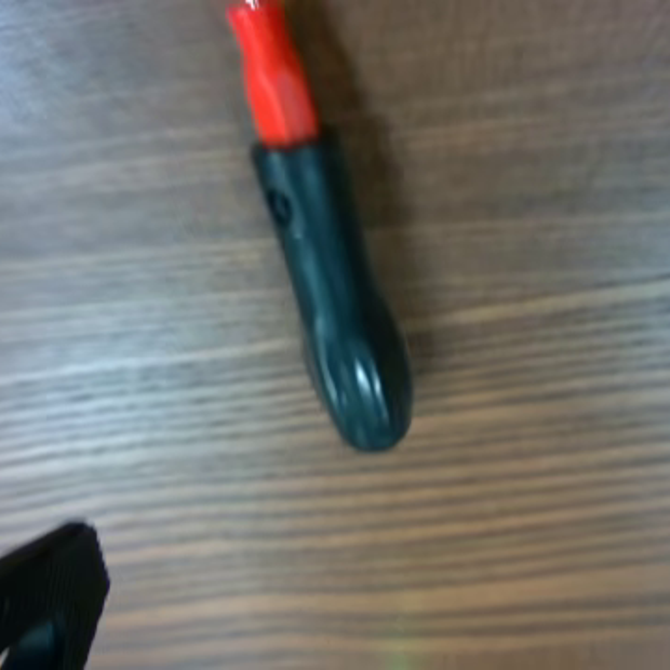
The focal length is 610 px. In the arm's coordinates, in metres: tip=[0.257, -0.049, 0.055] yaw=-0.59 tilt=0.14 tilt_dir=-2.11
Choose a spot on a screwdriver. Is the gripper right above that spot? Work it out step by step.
Screwdriver: at (356, 350)
Where the gripper would land: (397, 384)
Error right in the picture: about -0.008 m
Error up in the picture: about 0.009 m
Picture right, in the arm's axes = (cos(yaw), sin(yaw)) = (cos(-0.59), sin(-0.59)) = (0.831, -0.556)
Picture up, in the arm's axes = (-sin(yaw), cos(yaw)) = (0.556, 0.831)
Move = error right * picture right + error up * picture up = -0.008 * (0.831, -0.556) + 0.009 * (0.556, 0.831) = (-0.002, 0.012) m
Target = tip + move = (0.257, -0.049) + (-0.002, 0.012) = (0.255, -0.037) m
Distance to move = sqrt((-0.002)^2 + 0.012^2) = 0.012 m
Lined up (within 0.02 m)? 0.012 < 0.02, so yes
